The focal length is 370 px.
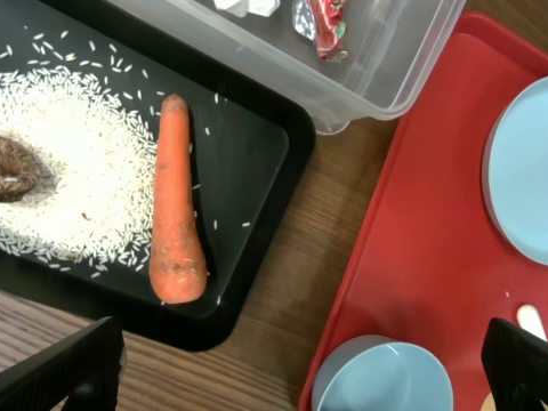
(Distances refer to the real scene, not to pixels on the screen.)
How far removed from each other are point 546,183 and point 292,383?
315mm

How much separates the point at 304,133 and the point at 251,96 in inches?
1.86

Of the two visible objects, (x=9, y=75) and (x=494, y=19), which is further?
(x=494, y=19)

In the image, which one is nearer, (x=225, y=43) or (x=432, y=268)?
(x=225, y=43)

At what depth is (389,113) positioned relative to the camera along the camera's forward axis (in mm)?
206

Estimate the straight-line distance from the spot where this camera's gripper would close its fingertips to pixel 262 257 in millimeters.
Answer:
176

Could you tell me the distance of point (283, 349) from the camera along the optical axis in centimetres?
31.1

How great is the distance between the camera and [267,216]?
290mm

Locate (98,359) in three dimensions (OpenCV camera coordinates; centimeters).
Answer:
(-4.0, 3.5, 8.8)

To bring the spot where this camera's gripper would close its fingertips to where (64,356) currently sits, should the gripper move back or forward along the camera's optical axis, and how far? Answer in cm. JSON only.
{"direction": "back", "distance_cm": 1.8}

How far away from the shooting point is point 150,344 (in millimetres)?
290

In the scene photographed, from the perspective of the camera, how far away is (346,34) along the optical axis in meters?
0.301

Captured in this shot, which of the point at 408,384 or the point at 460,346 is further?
the point at 460,346

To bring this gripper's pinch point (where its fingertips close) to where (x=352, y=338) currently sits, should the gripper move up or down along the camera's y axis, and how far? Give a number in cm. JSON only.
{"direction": "down", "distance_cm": 8.2}

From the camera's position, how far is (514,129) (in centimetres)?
33.9

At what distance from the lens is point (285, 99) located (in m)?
0.264

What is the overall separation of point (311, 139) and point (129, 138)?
131 millimetres

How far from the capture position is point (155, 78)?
279mm

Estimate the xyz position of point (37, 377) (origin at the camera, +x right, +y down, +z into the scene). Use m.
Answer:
(-0.042, 0.031, 0.070)

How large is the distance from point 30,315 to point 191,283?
0.118 meters

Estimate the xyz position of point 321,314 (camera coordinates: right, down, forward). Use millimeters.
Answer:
(41, 93, 315)

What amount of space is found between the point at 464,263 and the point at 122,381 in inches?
12.18

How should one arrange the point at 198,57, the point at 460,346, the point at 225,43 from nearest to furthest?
the point at 225,43 → the point at 198,57 → the point at 460,346

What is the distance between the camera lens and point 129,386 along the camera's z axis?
28.9 centimetres

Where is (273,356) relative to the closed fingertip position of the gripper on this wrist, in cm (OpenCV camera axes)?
(-0.8, 9.2, 21.4)

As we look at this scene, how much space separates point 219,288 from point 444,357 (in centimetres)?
22.5

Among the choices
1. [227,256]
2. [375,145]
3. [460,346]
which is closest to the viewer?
[227,256]
